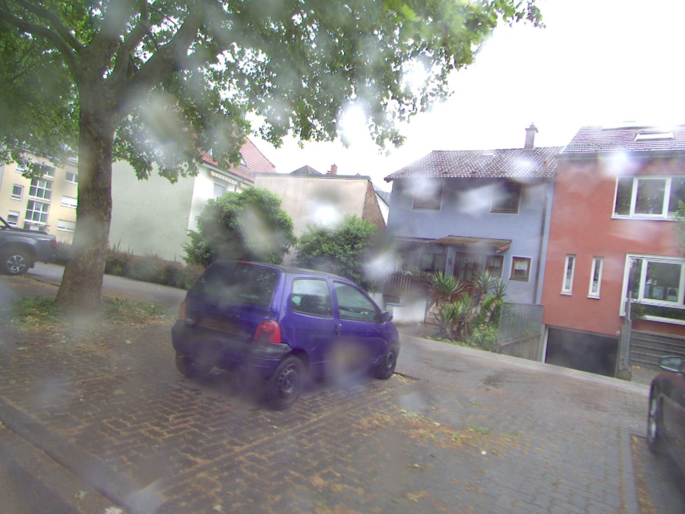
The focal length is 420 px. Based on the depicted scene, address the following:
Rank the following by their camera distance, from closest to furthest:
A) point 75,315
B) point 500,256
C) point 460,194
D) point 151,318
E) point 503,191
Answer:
point 75,315 → point 151,318 → point 500,256 → point 460,194 → point 503,191

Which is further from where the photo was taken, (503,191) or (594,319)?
(503,191)

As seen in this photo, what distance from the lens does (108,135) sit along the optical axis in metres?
8.03

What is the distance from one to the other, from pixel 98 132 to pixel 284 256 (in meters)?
11.1

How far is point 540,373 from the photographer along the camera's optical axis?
25.9 feet

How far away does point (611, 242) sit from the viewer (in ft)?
46.9

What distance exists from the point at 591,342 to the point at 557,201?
202 inches

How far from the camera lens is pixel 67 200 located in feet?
169

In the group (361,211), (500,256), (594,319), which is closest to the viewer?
(594,319)

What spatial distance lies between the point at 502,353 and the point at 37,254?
48.1ft

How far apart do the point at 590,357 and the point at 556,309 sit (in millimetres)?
1980

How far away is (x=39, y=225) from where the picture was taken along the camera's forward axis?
159 feet

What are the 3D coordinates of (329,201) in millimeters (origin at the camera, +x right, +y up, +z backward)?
(-663, 2726, -21975)

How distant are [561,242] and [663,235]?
310 cm

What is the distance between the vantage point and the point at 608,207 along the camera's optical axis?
1451 cm

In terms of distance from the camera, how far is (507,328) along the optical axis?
10.6m

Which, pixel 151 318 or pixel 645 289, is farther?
pixel 645 289

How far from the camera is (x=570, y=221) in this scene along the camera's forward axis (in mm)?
15146

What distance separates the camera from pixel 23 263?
14174mm

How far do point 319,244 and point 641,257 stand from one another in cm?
1180

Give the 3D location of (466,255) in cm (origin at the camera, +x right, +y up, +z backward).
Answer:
(520, 6, -1738)

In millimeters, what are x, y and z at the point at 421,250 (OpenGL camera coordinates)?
(3820, 286, -19991)

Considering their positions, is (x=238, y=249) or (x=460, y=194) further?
(x=238, y=249)
